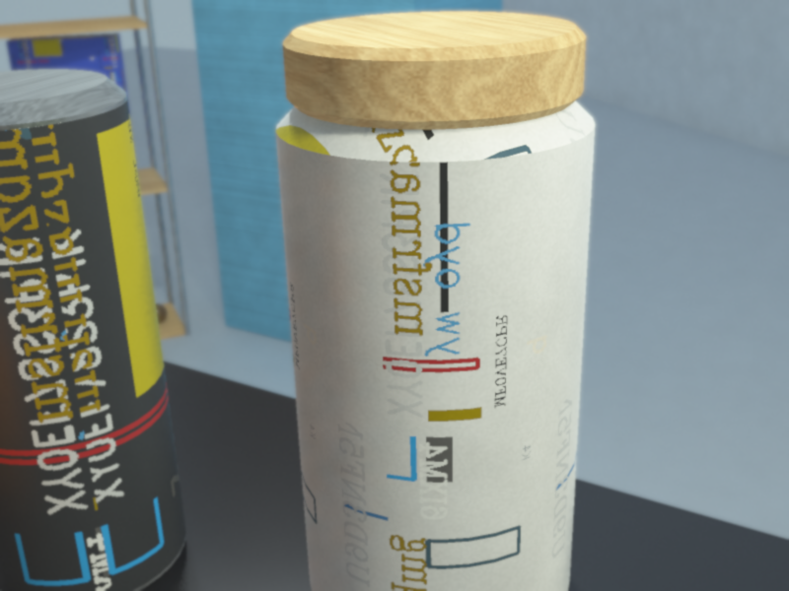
Is the spot at pixel column 574, row 565 nearer the camera than the jar seen at column 437, row 295 is? Return JSON.

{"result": false}

If you stretched a string from the jar seen at column 437, row 295 straight to the spot at pixel column 159, row 284, how long would it be (m)? Return JSON.

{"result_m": 2.14}

Find the distance between the spot at pixel column 193, row 265 and the camera. [m] Return JSON.

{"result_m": 2.35}

